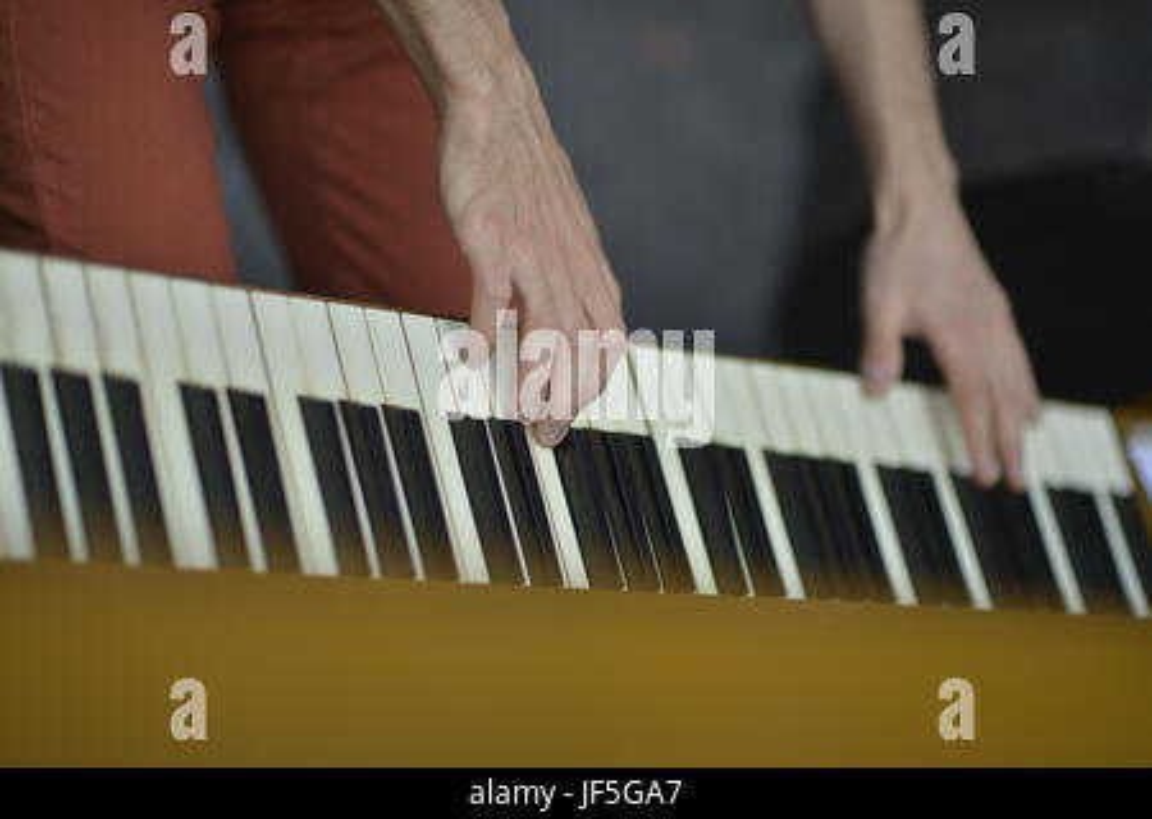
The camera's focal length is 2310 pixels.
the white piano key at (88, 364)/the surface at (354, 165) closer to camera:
the white piano key at (88, 364)
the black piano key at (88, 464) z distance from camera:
101 centimeters
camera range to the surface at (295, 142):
142 centimeters
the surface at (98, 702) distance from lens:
97 centimeters
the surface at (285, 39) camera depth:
140 centimeters
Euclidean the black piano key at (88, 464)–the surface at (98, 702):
11 centimeters
